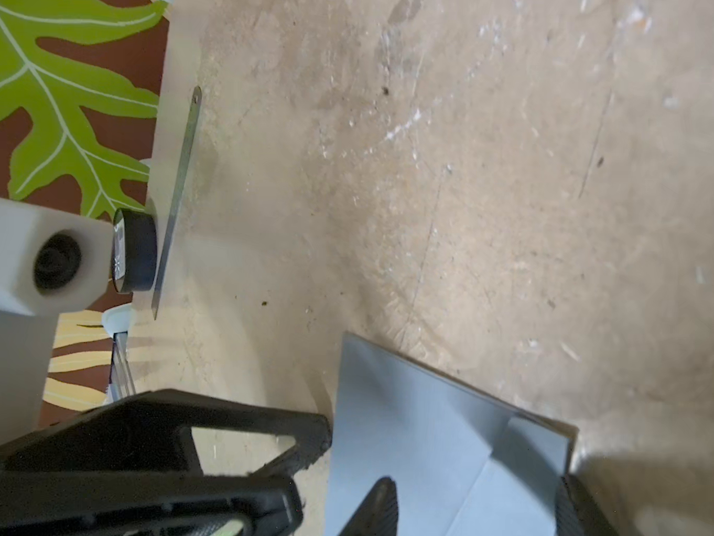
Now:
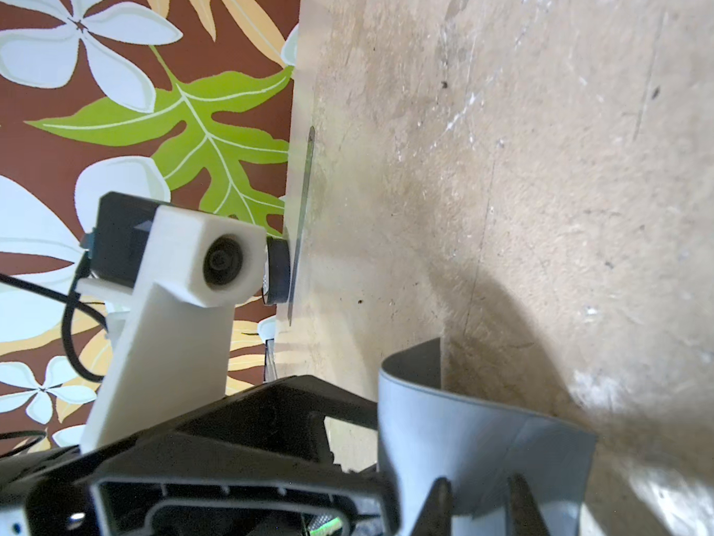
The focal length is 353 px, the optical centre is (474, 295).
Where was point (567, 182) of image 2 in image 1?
[515, 221]
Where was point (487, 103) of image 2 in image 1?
[434, 124]
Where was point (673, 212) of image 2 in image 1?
[609, 268]
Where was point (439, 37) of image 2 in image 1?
[380, 38]
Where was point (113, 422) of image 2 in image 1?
out of view
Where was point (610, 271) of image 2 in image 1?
[552, 309]
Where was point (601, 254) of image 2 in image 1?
[544, 293]
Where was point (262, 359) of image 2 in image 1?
[107, 357]
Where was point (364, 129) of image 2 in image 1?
[277, 110]
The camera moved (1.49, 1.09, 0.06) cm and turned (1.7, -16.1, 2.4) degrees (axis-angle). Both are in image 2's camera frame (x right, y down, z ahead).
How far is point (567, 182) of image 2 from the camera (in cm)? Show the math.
Match in image 1: (515, 221)
Lens distortion: small, but non-square pixels can throw off triangulation
Depth: about 10.0 cm
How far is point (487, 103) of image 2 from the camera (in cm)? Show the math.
Match in image 1: (434, 124)
Lens distortion: small, but non-square pixels can throw off triangulation
Depth: about 12.8 cm
